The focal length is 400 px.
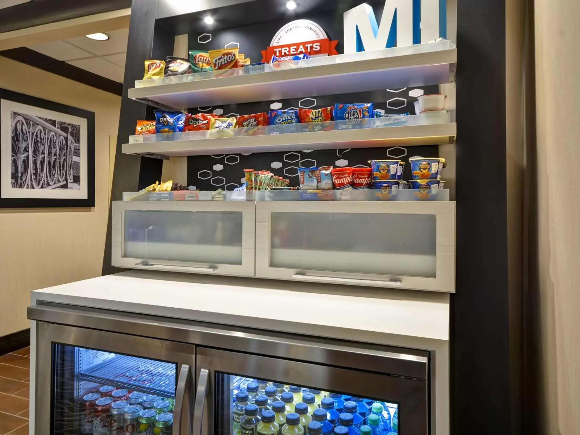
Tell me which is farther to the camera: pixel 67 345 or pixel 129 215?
pixel 129 215

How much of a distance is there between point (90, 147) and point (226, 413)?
3.63m

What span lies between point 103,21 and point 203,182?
1401mm

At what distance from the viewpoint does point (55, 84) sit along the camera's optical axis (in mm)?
3725

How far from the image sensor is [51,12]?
265 centimetres

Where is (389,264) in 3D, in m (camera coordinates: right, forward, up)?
(0.37, 1.47, -0.17)

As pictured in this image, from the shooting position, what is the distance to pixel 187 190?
1865 mm

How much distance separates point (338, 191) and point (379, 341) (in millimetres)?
631

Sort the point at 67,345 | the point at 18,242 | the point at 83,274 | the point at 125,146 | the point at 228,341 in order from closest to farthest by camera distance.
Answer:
the point at 228,341 < the point at 67,345 < the point at 125,146 < the point at 18,242 < the point at 83,274

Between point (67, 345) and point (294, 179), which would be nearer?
point (67, 345)

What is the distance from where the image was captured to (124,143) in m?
1.94

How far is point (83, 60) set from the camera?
368 centimetres

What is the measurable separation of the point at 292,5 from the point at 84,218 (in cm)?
329

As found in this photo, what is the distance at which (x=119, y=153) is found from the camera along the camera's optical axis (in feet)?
6.44

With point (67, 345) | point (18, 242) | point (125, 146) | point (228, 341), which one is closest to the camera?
point (228, 341)

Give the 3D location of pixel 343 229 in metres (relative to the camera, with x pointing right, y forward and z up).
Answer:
(0.20, 1.53, -0.05)

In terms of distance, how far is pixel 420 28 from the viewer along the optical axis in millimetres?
1521

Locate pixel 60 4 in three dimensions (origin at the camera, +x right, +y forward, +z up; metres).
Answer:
(-1.49, 2.60, 1.38)

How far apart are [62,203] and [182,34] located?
2.53m

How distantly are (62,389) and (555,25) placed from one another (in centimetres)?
192

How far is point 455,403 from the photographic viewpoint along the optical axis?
56.9 inches

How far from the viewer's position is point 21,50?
3367 millimetres

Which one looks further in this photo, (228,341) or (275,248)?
(275,248)
